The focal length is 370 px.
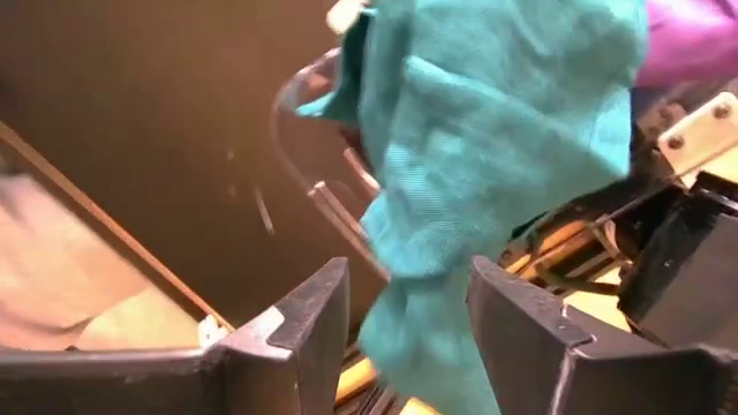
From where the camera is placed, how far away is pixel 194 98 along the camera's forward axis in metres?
0.29

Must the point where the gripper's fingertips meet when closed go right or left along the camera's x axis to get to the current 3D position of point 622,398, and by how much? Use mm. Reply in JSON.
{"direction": "right", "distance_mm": 21}

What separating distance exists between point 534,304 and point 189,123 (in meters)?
0.30

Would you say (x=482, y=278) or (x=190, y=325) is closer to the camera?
(x=482, y=278)

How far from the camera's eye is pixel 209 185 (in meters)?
0.32

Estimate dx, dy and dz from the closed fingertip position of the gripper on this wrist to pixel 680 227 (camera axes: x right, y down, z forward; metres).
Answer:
(0.126, -0.011, 0.058)

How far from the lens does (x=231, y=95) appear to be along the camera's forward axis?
29.1cm

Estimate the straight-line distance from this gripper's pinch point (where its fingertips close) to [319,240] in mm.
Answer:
234

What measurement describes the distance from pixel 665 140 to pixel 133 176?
41.5 cm

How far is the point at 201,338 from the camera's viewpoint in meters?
0.38

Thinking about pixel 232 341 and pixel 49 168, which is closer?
pixel 232 341

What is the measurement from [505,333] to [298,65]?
255 mm

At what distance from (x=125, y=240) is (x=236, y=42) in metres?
0.22

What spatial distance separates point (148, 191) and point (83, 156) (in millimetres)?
60

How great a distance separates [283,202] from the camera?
12.73 inches

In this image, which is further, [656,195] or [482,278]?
[656,195]

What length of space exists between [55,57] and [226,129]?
0.14 metres

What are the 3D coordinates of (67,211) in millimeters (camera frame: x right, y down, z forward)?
(-285, 1, 344)

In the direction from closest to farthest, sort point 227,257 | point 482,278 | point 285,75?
point 482,278
point 285,75
point 227,257

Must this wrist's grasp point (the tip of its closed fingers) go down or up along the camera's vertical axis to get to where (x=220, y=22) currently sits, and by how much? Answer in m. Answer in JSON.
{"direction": "up", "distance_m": 0.155}

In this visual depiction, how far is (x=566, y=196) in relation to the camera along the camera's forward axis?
158mm

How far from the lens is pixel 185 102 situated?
29.6 centimetres

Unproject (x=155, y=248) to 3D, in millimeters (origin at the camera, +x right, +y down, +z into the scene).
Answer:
(-208, 36, 352)

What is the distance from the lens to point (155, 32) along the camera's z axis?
0.910 feet

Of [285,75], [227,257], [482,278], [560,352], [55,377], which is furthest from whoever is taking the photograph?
[227,257]

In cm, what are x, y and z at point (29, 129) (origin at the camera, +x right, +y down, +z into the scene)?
(-29.3, -6.8, 31.5)

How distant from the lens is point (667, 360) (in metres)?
0.04
